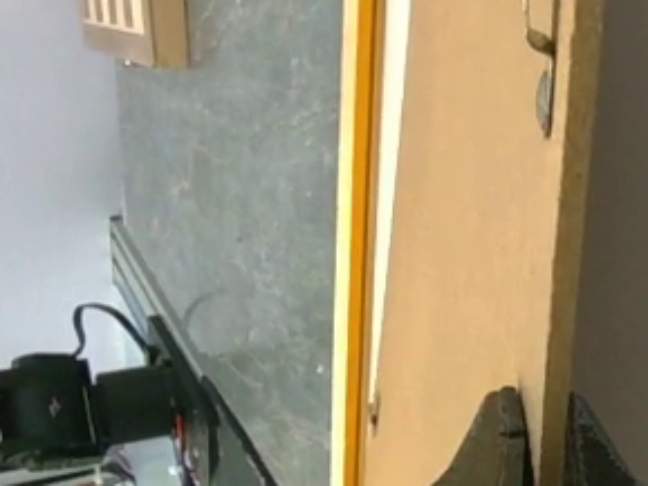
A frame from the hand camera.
**Identify whichever of point column 581, row 68 and point column 283, row 404 lies farther from the camera.
(A) point column 283, row 404
(B) point column 581, row 68**
(A) point column 283, row 404

**Measure the straight-line distance from point column 283, row 404 to point column 581, row 68.
(A) 0.245 meters
(B) 0.534 meters
(C) 0.362 meters**
(B) 0.534 meters

**depth of point column 126, row 428
(A) 0.541 meters
(B) 0.833 meters**
(B) 0.833 meters

**Next, the distance between point column 276, row 413 and point column 220, row 480.
(A) 0.181 meters
(B) 0.093 meters**
(A) 0.181 meters

**From the camera's point of view, which is nearer: point column 386, row 90 or point column 220, row 480?
(A) point column 386, row 90
(B) point column 220, row 480**
(A) point column 386, row 90

**i need the depth for point column 247, row 460
(A) 0.713 meters
(B) 0.442 meters
(C) 0.274 meters**
(A) 0.713 meters

**I want to know how far point column 126, row 428 is from point column 247, row 460.
(A) 0.053 meters
(B) 0.030 meters
(C) 0.091 meters
(D) 0.158 meters**
(D) 0.158 meters

**At what distance from the camera does point column 276, row 413 appear?
(A) 0.638 meters
(B) 1.662 meters
(C) 1.029 meters
(D) 0.395 meters**
(A) 0.638 meters

